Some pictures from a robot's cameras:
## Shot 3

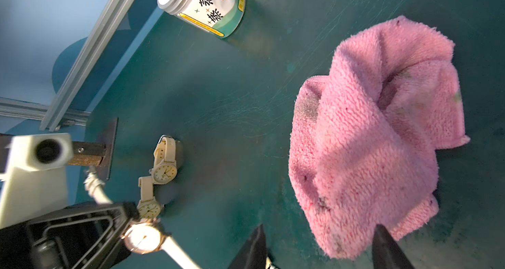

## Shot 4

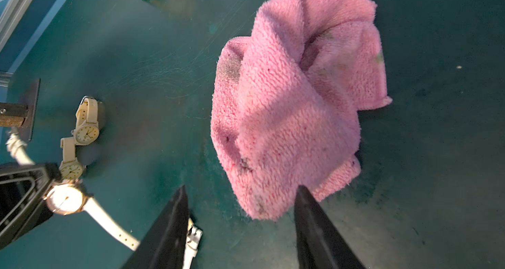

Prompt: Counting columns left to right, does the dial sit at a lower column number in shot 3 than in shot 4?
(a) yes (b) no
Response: b

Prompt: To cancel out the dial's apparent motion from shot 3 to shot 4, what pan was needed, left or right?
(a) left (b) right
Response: a

